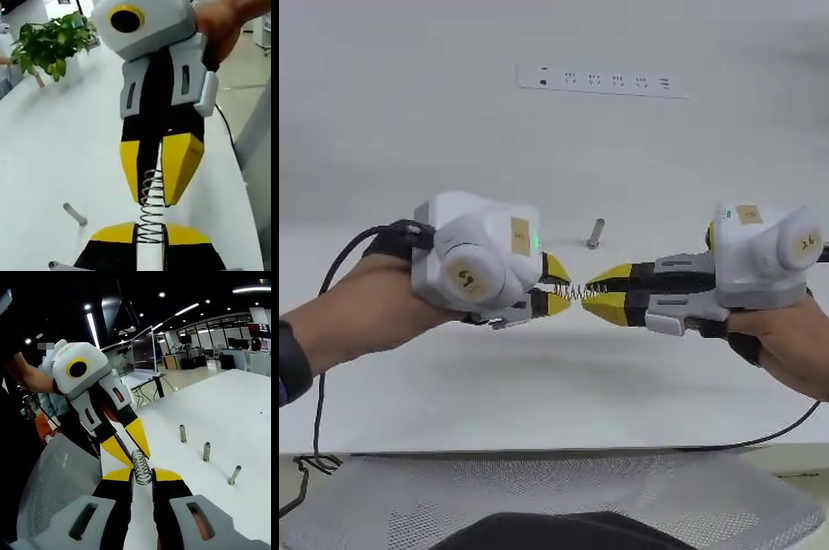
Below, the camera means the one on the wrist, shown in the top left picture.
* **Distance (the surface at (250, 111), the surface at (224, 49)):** 65 inches
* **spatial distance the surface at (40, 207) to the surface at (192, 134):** 13 inches
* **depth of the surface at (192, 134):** 5 inches
